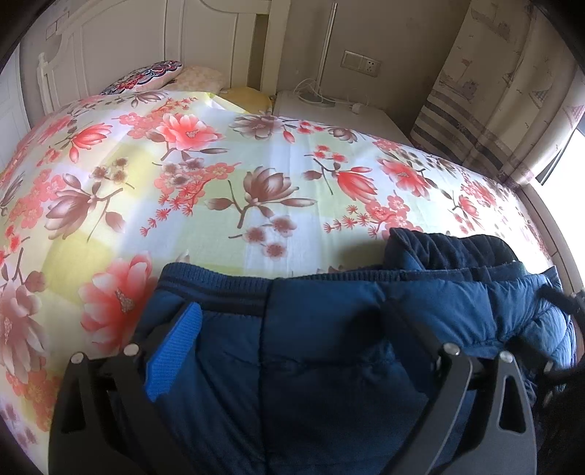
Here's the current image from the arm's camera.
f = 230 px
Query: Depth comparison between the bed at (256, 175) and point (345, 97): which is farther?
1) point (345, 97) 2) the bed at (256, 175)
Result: 1
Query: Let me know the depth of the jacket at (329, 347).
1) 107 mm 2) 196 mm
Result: 1
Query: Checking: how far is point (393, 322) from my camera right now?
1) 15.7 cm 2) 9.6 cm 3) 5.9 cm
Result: 2
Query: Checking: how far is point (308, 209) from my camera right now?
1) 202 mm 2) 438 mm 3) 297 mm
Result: 1
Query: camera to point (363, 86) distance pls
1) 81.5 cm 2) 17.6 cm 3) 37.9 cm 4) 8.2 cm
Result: 1
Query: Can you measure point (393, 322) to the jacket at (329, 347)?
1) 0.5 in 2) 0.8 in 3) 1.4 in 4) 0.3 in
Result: 3
